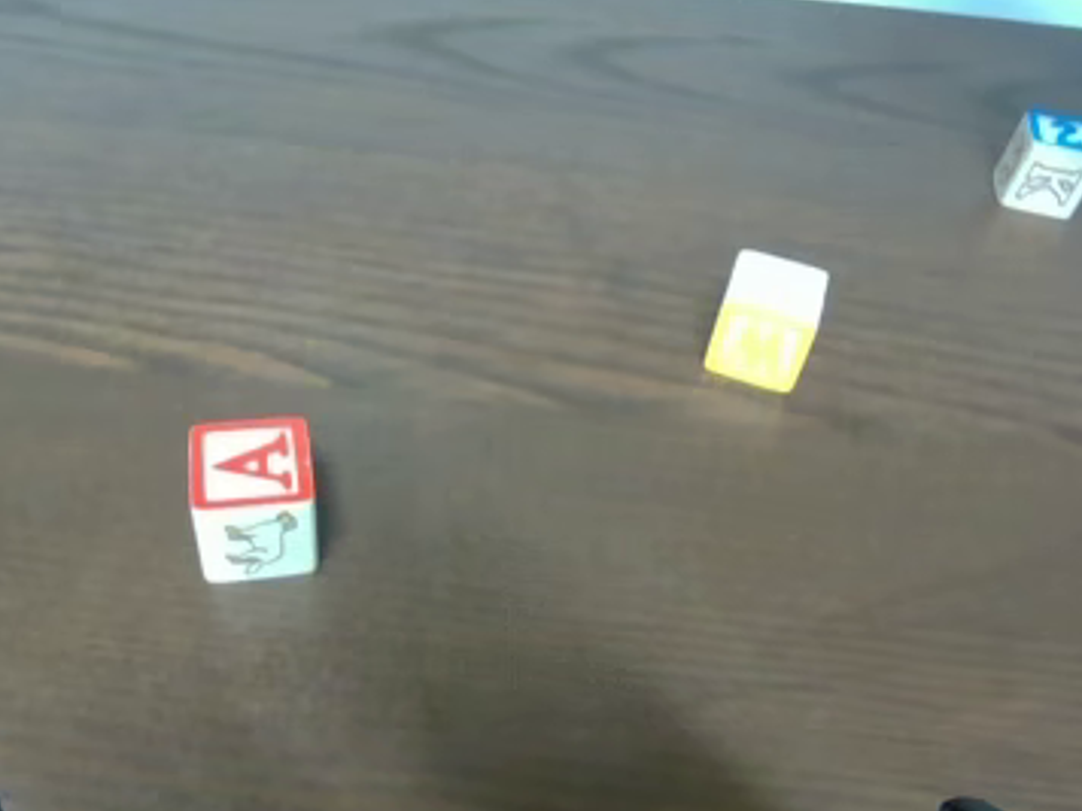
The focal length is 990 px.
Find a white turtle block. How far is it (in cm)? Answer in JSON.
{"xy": [1053, 153], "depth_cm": 39.6}
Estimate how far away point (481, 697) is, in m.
0.24
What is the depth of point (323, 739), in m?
0.23
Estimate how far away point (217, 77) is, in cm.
43.6
